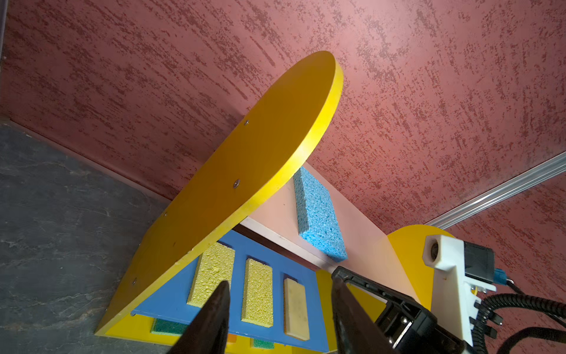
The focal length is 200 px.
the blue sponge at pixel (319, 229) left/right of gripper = Right.
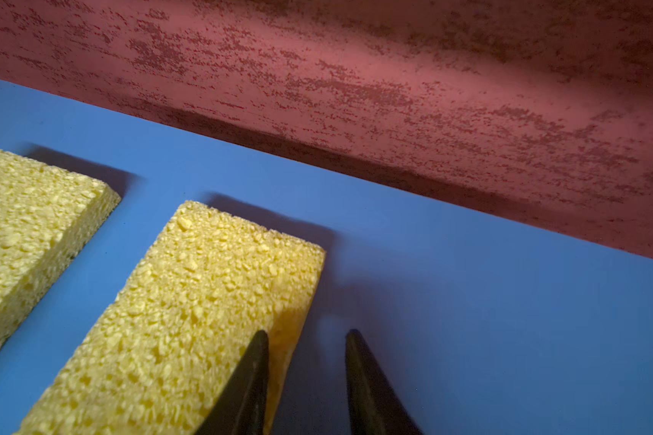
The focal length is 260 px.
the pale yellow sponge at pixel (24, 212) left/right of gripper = Left.
